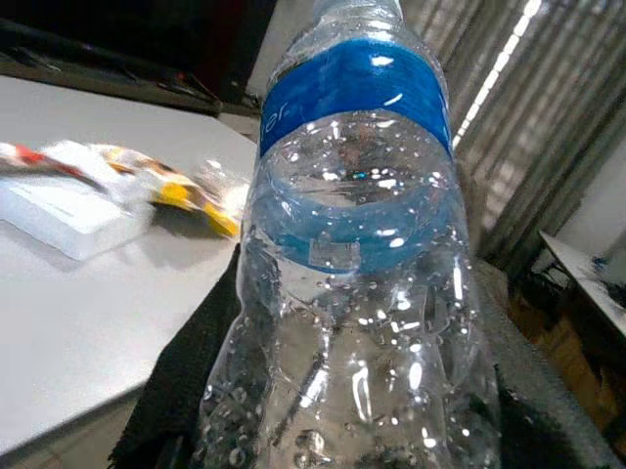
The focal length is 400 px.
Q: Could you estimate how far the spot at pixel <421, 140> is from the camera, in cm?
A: 7.8 centimeters
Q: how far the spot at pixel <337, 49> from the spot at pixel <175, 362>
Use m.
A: 0.073 meters
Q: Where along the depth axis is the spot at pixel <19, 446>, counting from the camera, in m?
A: 0.214 meters
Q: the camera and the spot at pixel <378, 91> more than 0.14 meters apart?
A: no
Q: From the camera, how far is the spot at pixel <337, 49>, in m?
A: 0.089 meters
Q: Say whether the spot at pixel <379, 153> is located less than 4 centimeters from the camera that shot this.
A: no
